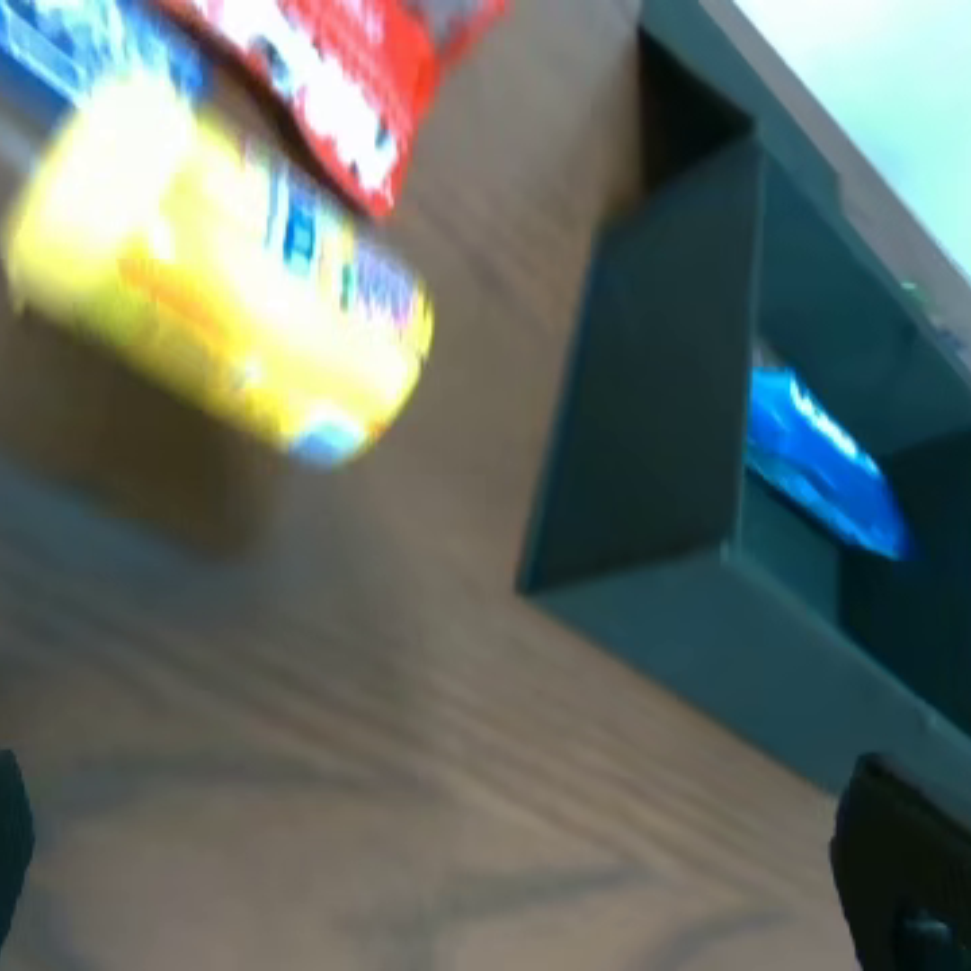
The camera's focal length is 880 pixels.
For an arm entering from the left edge of the camera's view, which of the red packet at (349, 55) or the blue Oreo pack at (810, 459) is first in line?
the red packet

If I push the yellow-lidded tub at (187, 254) from its left side, will it move away from the centre or toward the centre of the photo?
toward the centre

If you stuck a marker halfway between the blue Oreo pack and the red packet at (349, 55), which side of the marker would the blue Oreo pack be on, left or right?
right

Once the picture is rotated 180 degrees, which would have the smaller top-origin y pixel value, the red packet at (349, 55) or the blue Oreo pack?
the blue Oreo pack

